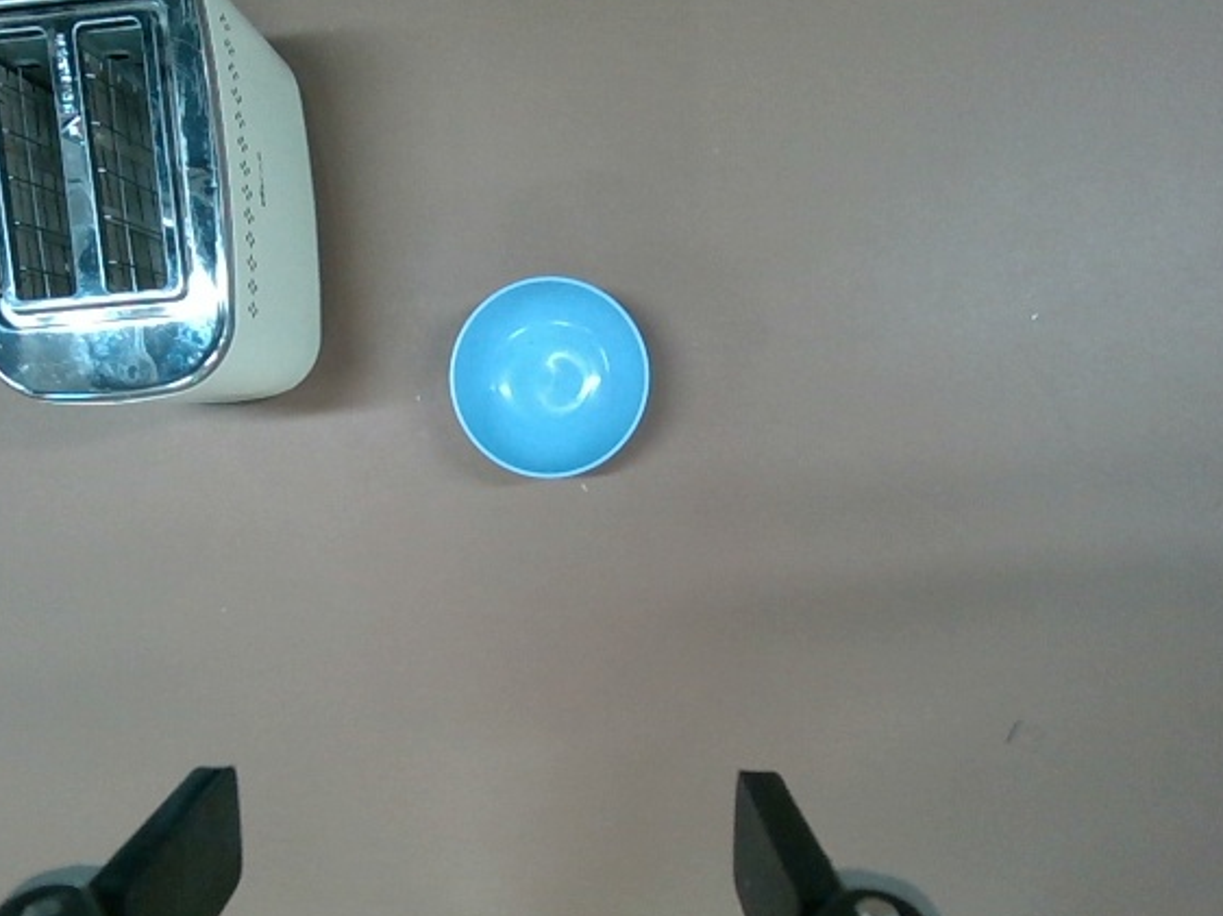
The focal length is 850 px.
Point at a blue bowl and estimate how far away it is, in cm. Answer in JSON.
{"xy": [549, 357], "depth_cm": 60.4}
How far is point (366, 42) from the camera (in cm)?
60.4
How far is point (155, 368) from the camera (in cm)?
46.4
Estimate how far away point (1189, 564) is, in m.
0.607
